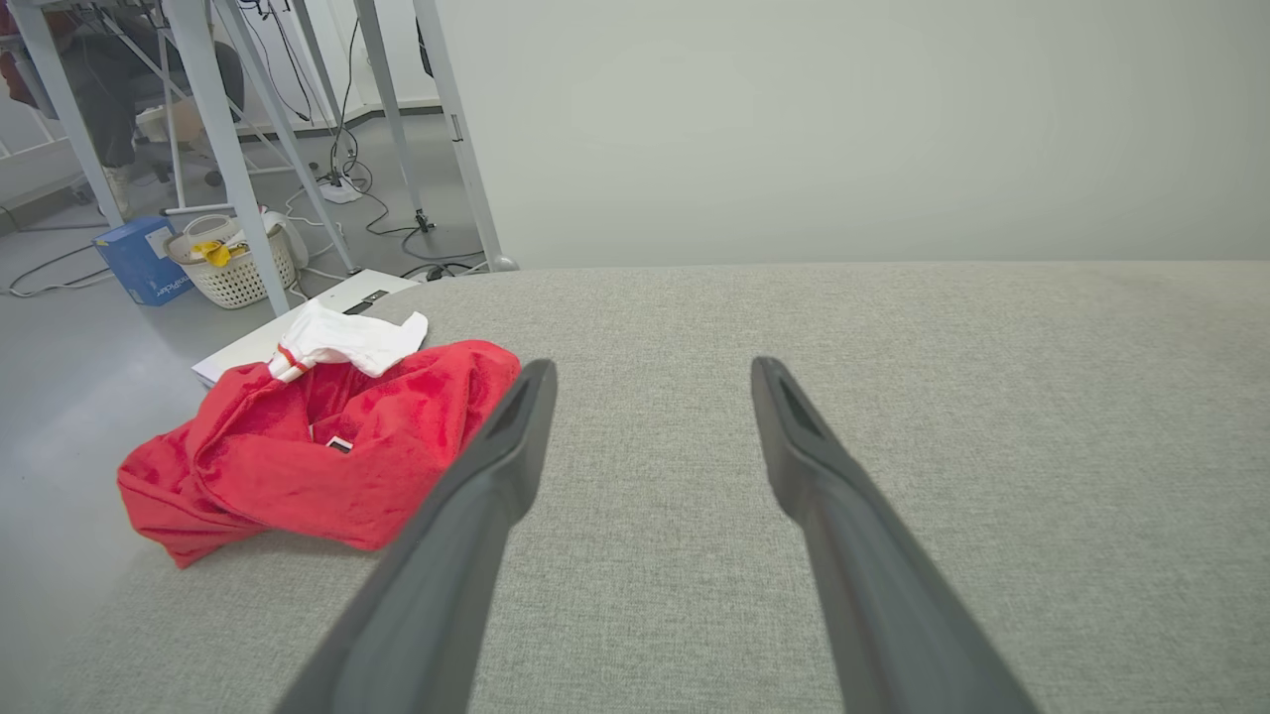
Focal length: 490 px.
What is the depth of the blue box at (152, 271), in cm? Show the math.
Real size ≈ 19.5 cm
Edge pixels: (127, 223), (168, 300)
Size in the image = √((168 - 127)² + (300 - 223)²) = 87 px
Depth = focal length × real size / size in the image = 490 × 19.5 / 87 = 109.8 cm
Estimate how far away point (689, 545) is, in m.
0.220
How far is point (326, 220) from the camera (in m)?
1.136
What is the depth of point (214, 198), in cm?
174.5
